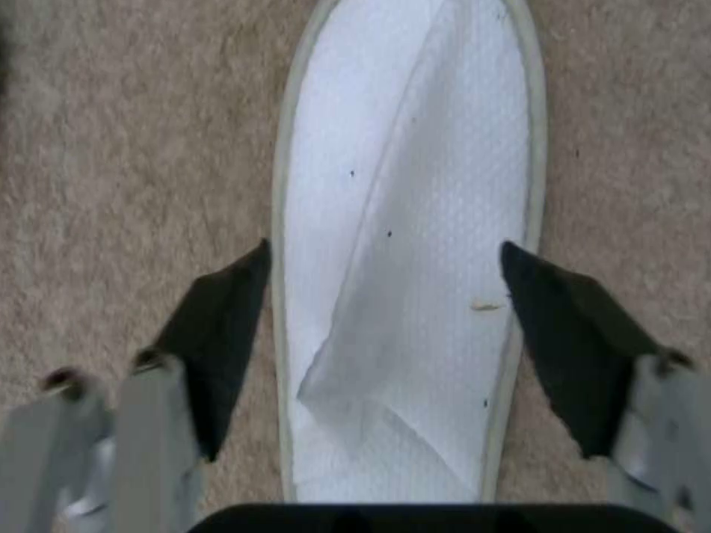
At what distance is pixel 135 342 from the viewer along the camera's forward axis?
0.609 ft

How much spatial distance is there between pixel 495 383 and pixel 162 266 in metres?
0.163

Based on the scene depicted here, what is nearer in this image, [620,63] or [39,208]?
[620,63]

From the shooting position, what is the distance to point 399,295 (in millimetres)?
156

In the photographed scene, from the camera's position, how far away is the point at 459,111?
149 mm

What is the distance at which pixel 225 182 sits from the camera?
6.83 inches

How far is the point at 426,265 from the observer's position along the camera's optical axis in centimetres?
15.6

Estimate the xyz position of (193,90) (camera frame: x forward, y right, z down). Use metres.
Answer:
(0.177, -0.080, -0.065)

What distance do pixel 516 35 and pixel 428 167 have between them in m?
0.053

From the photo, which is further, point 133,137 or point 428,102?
point 133,137

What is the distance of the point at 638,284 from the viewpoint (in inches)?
5.41

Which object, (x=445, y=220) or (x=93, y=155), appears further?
(x=93, y=155)

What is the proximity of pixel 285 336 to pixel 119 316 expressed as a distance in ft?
0.301

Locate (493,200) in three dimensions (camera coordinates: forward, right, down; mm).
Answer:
(151, 58, -21)

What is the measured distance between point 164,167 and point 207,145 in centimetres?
2.5

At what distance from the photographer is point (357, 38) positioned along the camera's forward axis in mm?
158

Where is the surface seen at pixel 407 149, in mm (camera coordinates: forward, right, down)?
(151, 22, -37)

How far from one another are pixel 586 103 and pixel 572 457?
0.106 meters

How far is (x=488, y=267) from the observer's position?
0.153m

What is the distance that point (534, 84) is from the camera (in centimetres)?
14.4

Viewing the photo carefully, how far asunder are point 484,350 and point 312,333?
0.076 metres
